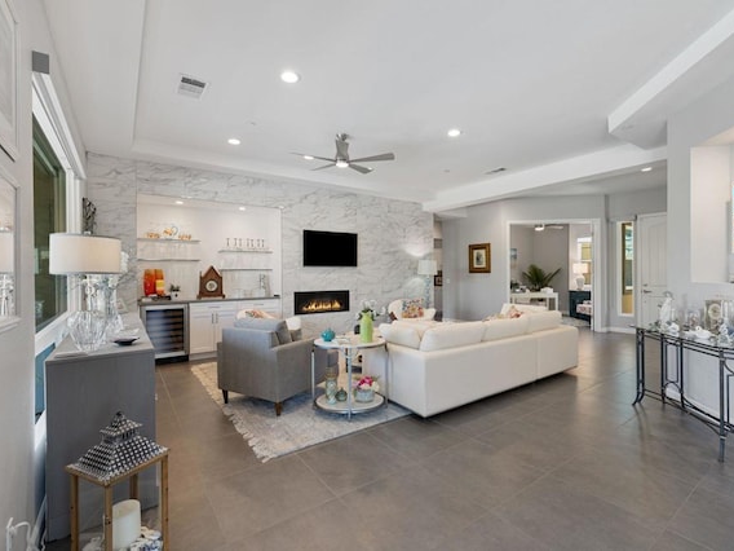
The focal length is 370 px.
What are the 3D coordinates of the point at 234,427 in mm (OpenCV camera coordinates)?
(-1159, 1336, 3258)

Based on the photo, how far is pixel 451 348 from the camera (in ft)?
11.4

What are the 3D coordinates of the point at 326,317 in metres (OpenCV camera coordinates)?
(-0.77, 0.81, 7.07)

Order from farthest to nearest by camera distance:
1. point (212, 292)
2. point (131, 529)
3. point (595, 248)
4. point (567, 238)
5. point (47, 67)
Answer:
point (567, 238) → point (595, 248) → point (212, 292) → point (47, 67) → point (131, 529)

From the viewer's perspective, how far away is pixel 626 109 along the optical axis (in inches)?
147

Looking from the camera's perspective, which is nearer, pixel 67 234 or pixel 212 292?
pixel 67 234

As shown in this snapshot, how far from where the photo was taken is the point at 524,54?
117 inches

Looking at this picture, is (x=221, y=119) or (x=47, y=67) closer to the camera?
(x=47, y=67)

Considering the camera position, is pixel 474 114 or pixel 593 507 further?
pixel 474 114

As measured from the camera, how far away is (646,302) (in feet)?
24.8

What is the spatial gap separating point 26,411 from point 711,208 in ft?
17.3

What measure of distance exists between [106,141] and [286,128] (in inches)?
86.6

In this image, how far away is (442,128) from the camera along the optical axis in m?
4.58

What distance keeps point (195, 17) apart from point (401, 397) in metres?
3.48

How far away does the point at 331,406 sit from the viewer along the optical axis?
347 cm

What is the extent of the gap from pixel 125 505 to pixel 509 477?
7.22ft

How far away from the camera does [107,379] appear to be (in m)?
2.04

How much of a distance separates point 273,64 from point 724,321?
4344 millimetres

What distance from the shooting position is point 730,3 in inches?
92.1

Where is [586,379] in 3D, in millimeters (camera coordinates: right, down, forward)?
(2748, 1303, 4506)

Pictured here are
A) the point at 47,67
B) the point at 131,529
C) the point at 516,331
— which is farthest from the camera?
the point at 516,331

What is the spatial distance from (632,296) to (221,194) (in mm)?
8599

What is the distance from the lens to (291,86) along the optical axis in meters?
3.55
